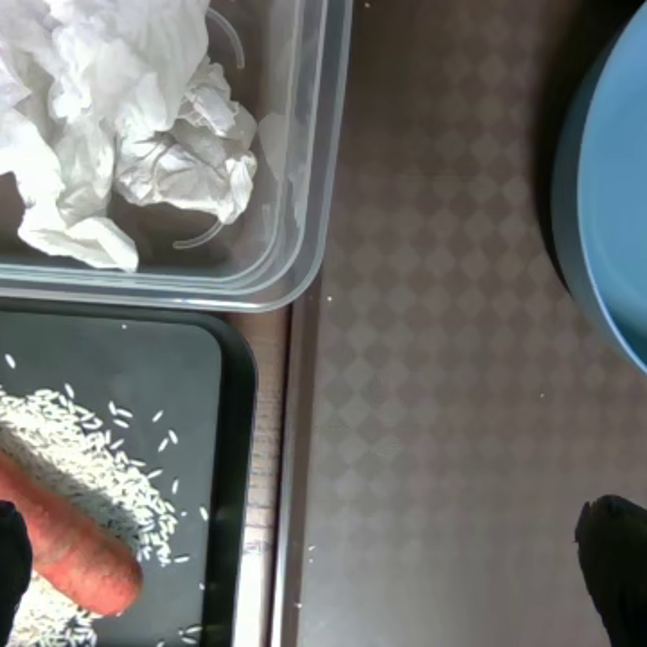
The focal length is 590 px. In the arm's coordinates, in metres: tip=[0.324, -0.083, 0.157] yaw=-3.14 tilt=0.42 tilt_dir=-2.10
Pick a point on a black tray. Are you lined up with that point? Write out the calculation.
Black tray: at (157, 360)
Where the gripper would land: (212, 365)
Gap right in the picture ≈ -0.023 m
Gap up in the picture ≈ 0.003 m
Picture right, in the arm's axes = (cos(yaw), sin(yaw)) = (cos(-3.14), sin(-3.14)) = (-1.000, -0.002)
Picture up, in the arm's axes = (-sin(yaw), cos(yaw)) = (0.002, -1.000)
Move = gap right × picture right + gap up × picture up = -0.023 × (-1.000, -0.002) + 0.003 × (0.002, -1.000) = (0.023, -0.003) m
Goal = tip + move = (0.324, -0.083) + (0.023, -0.003) = (0.347, -0.086) m
Distance to move = √(0.023² + (-0.003)²) = 0.023 m
Lined up (within 0.02 m)? 0.023 ≥ 0.02, so no
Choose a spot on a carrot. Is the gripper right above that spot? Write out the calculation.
Carrot: at (85, 559)
Where the gripper would land: (212, 365)
Gap right in the picture ≈ -0.051 m
Gap up in the picture ≈ -0.071 m
Picture right, in the arm's axes = (cos(yaw), sin(yaw)) = (cos(-3.14), sin(-3.14)) = (-1.000, -0.002)
Picture up, in the arm's axes = (-sin(yaw), cos(yaw)) = (0.002, -1.000)
Move = gap right × picture right + gap up × picture up = -0.051 × (-1.000, -0.002) + (-0.071) × (0.002, -1.000) = (0.051, 0.071) m
Goal = tip + move = (0.324, -0.083) + (0.051, 0.071) = (0.375, -0.012) m
Distance to move = √(0.051² + 0.071²) = 0.087 m
Lined up (within 0.02 m)? 0.087 ≥ 0.02, so no
